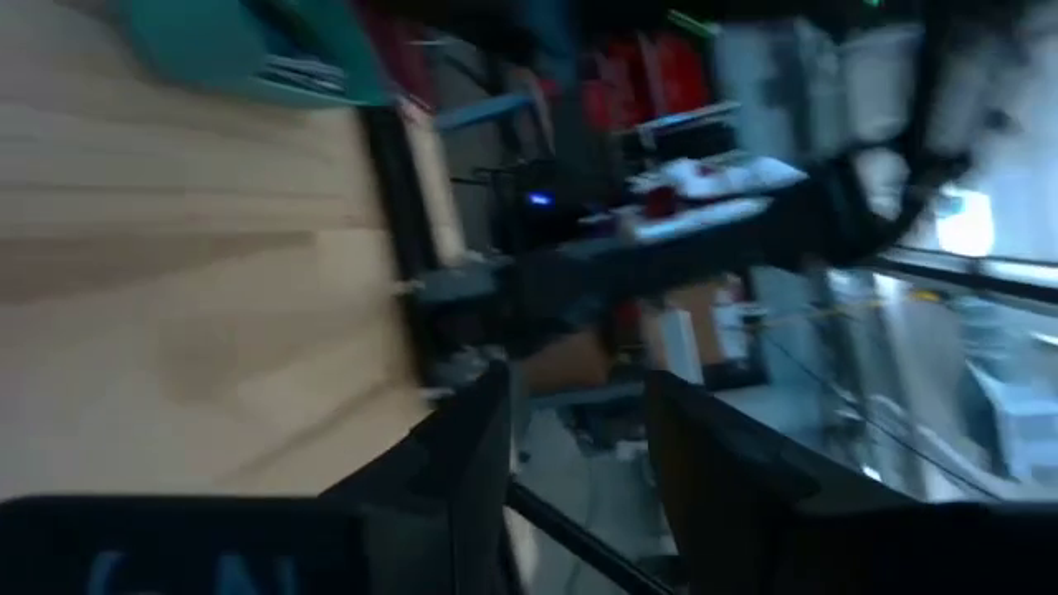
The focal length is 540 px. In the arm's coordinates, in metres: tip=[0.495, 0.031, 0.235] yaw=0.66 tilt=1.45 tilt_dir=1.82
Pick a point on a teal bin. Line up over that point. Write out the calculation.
Teal bin: pixel (204, 40)
Going straight down, the gripper lands: left of the picture
Error right in the picture ≈ -0.047 m, ignoring height (the point only appears right of the landing spot because of the viewpoint)
Error up in the picture ≈ 0.234 m
Picture right, in the arm's axes = (cos(yaw), sin(yaw)) = (cos(0.66), sin(0.66)) = (0.790, 0.613)
Picture up, in the arm's axes = (-sin(yaw), cos(yaw)) = (-0.613, 0.790)
Move = error right × picture right + error up × picture up = -0.047 × (0.790, 0.613) + 0.234 × (-0.613, 0.790) = (-0.181, 0.156) m
New position = tip + move = (0.495, 0.031) + (-0.181, 0.156) = (0.314, 0.187) m
Length of the move = √((-0.181)² + 0.156²) = 0.239 m
Lined up before the move (within 0.02 m)? 0.239 ≥ 0.02, so no
